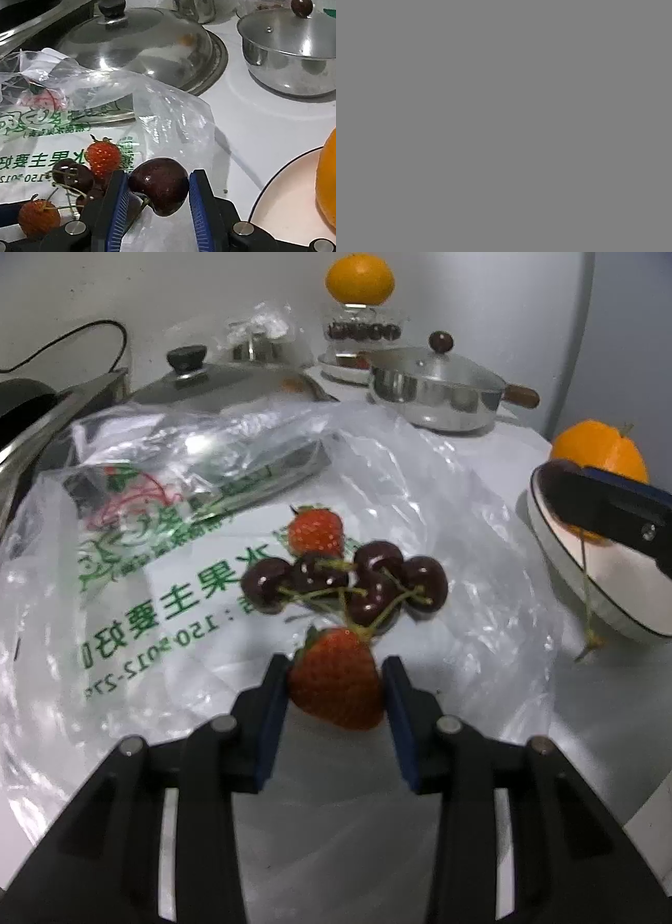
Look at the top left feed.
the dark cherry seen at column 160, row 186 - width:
27 mm.
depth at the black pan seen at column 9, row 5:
506 mm.
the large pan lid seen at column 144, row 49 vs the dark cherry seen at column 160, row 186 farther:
The large pan lid.
